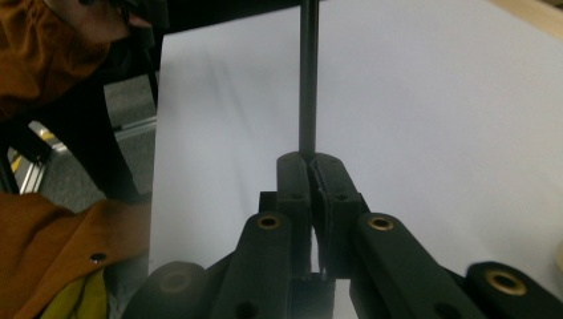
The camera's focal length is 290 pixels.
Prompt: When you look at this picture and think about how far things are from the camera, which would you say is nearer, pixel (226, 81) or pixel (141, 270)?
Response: pixel (141, 270)

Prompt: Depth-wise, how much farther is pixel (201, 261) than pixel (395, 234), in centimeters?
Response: 17.1 cm

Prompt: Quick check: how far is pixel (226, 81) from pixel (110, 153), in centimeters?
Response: 21.7 cm

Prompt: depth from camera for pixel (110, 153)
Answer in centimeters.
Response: 44.0 cm

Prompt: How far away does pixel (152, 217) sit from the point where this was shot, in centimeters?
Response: 26.9 cm

